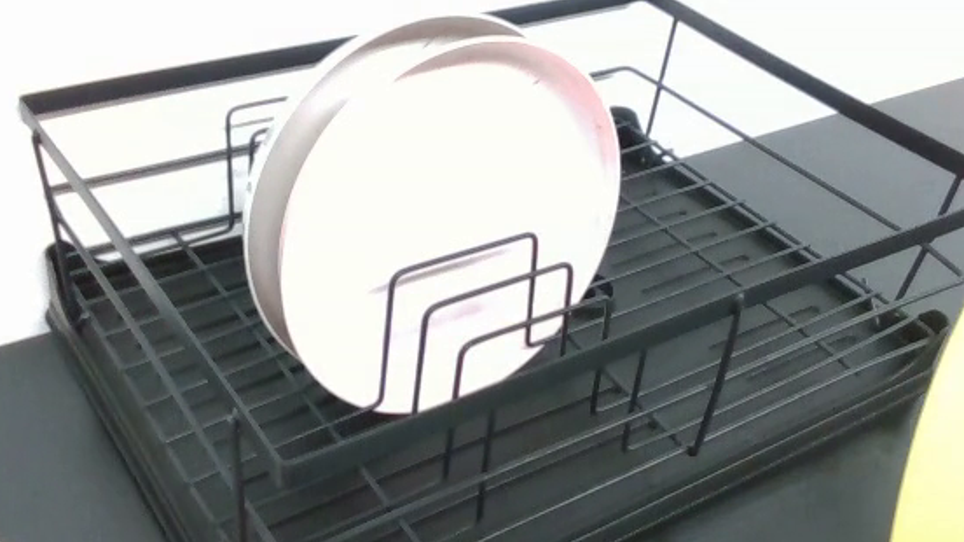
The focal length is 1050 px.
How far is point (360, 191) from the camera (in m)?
0.47
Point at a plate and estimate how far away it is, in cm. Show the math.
Position in the image: (482, 145)
Edge pixels: (334, 392), (557, 56)
Apparent span = sqrt((557 - 334)^2 + (392 - 56)^2) = 403 px
Actual span ≈ 18.8 cm
Distance from the camera = focal length * actual span / apparent span = 1050 * 18.8 / 403 = 49.0 cm
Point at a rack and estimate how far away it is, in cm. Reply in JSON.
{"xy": [339, 530], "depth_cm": 48.8}
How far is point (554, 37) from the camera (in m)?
0.74
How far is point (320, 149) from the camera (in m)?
0.45
